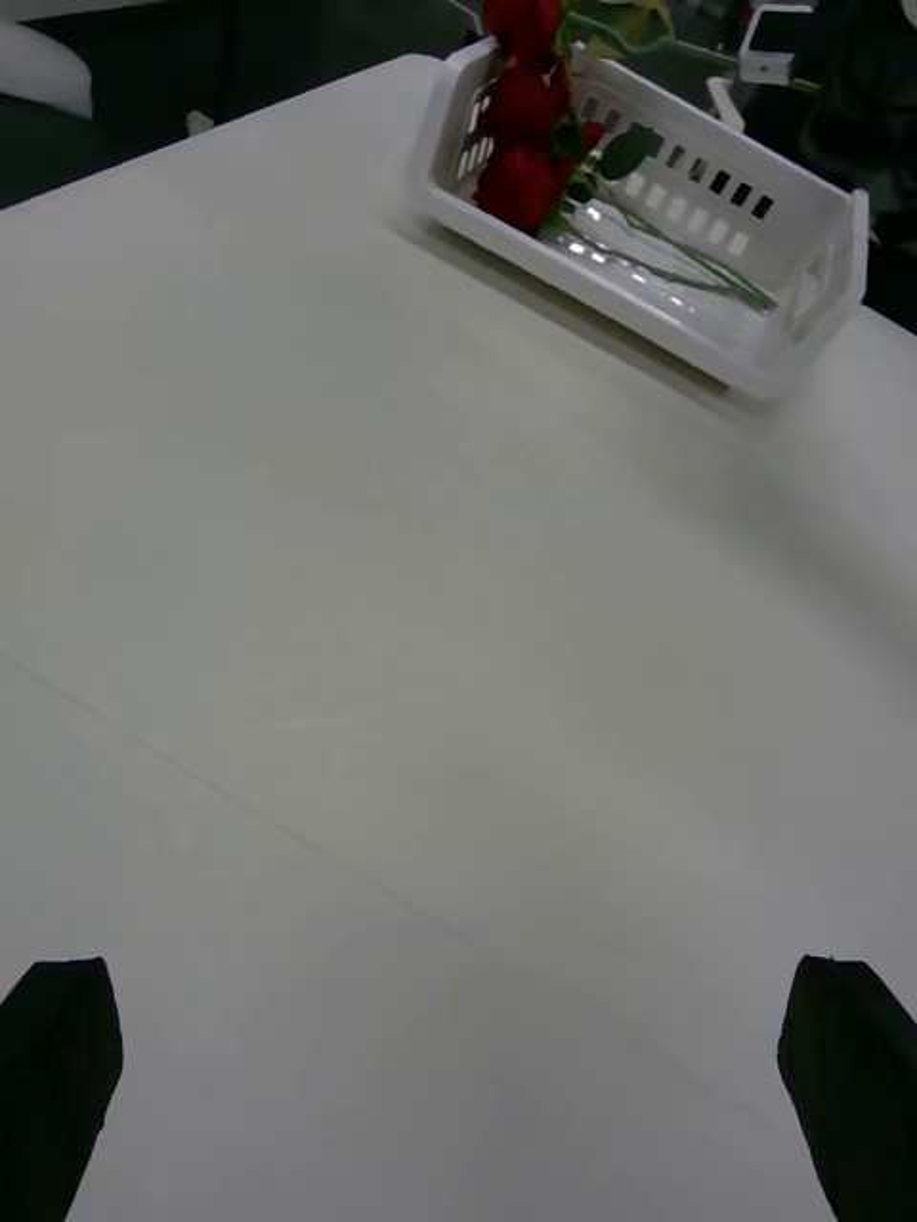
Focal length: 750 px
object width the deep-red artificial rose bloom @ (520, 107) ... 0.06 metres
